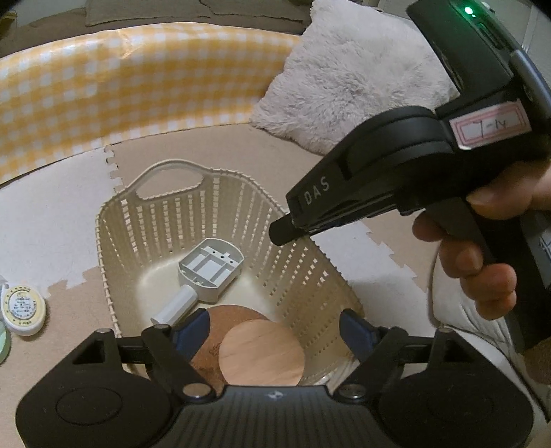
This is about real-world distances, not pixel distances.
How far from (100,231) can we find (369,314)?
270 millimetres

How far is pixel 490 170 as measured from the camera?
0.071 m

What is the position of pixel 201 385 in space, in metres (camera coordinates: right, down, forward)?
(-0.020, 0.043, 0.059)

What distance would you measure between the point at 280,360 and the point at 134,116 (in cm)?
46.3

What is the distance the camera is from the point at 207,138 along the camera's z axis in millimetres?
481

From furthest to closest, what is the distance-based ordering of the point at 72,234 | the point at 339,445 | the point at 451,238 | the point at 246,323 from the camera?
the point at 72,234, the point at 246,323, the point at 451,238, the point at 339,445

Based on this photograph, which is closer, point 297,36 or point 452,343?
point 452,343

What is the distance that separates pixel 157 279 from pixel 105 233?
86mm

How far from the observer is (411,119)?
2.86 inches

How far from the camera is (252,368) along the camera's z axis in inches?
6.51

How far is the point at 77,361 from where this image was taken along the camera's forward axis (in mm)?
61

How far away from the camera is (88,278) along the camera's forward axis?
22.1cm

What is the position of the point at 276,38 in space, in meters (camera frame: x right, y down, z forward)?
(0.002, -0.391, 0.452)

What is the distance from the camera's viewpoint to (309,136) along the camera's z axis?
0.491 meters

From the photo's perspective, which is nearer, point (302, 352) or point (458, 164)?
point (458, 164)

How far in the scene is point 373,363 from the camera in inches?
2.72

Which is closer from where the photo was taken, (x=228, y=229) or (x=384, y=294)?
(x=228, y=229)

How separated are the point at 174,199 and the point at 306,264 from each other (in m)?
0.128

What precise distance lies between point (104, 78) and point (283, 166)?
0.350m

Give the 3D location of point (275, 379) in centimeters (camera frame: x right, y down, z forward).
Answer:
(0.0, 11.1, 16.5)

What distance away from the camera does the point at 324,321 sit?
0.180 metres

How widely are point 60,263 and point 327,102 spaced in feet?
1.598

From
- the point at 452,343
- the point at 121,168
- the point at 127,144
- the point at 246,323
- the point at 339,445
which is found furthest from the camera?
the point at 127,144
